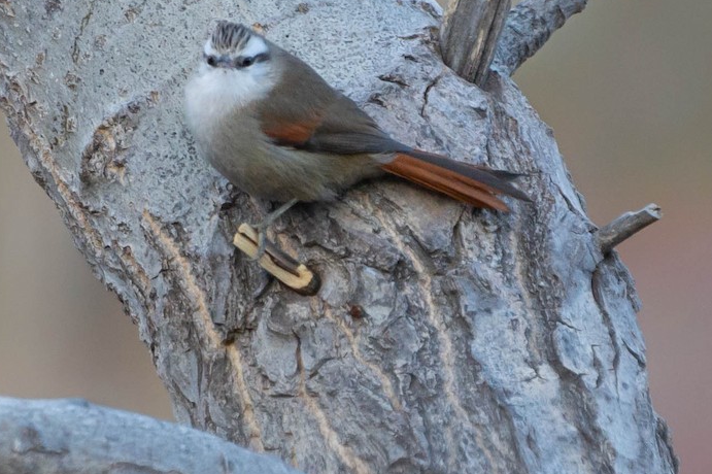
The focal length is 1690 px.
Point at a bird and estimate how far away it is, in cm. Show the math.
Position in the image: (306, 133)
Edges: (188, 86), (506, 209)
Size in the image = sqrt((506 - 188)^2 + (209 - 86)^2) = 341 px
Physical size: about 12.5 cm
Distance = focal length * physical size / size in the image = 1690 * 12.5 / 341 = 62.0 cm
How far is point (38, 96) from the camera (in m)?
0.67
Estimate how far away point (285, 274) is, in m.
0.58
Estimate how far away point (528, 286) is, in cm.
57.8
